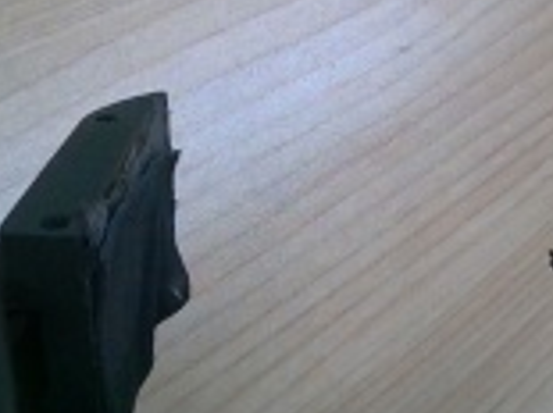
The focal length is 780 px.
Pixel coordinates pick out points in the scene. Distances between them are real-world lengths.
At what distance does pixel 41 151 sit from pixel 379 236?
0.07m

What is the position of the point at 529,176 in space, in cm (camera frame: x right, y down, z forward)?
(6.0, -0.7, 18.1)

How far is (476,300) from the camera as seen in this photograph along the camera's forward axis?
0.549ft

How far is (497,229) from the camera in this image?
0.17 metres

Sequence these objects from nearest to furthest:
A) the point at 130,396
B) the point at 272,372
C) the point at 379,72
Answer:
the point at 130,396 < the point at 272,372 < the point at 379,72

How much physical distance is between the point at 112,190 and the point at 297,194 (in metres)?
0.09

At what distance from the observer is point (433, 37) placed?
0.18 meters

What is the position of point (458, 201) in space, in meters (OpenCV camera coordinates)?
(0.041, -0.001, 0.173)

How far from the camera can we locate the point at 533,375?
166 millimetres

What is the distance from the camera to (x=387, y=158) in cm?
17.1

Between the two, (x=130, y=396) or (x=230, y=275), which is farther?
(x=230, y=275)

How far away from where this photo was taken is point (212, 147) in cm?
16.0

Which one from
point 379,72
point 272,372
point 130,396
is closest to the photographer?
point 130,396

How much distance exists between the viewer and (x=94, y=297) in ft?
0.25

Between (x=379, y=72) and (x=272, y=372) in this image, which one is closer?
(x=272, y=372)

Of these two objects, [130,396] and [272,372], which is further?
[272,372]

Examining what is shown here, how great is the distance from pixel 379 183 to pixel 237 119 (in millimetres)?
34

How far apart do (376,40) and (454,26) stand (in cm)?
2.2

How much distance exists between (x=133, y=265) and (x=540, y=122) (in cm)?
13.1

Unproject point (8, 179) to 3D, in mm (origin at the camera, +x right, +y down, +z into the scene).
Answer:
(-50, -5, 147)

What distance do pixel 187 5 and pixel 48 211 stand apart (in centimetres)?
10.2

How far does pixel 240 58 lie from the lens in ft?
0.55

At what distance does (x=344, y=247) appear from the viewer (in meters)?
0.16
